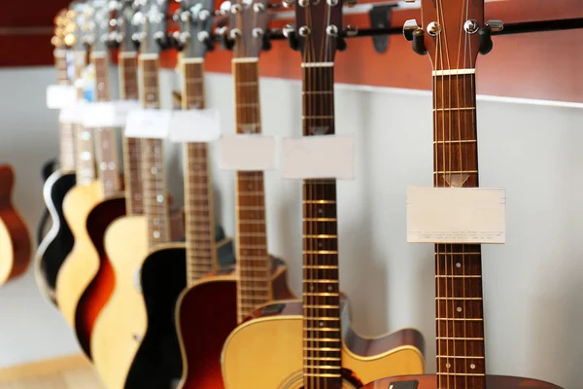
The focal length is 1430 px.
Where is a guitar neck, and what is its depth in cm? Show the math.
Position in the image: (320, 244)
Opposite edges: (317, 66), (323, 384)
Size in the image = sqrt((323 - 317)^2 + (384 - 66)^2) = 318 px
Real size: about 48.0 cm
Distance from the camera = focal length * real size / size in the image = 1430 * 48.0 / 318 = 215.8 cm
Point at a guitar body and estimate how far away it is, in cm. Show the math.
Position in the image: (102, 273)
Opposite edges: (85, 351), (110, 199)
Size in the image = sqrt((110 - 85)^2 + (351 - 199)^2) = 154 px
Real size: about 32.9 cm
Distance from the camera = focal length * real size / size in the image = 1430 * 32.9 / 154 = 305.5 cm
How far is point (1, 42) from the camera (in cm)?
385.1
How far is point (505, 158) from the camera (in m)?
2.078
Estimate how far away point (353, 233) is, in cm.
246.7
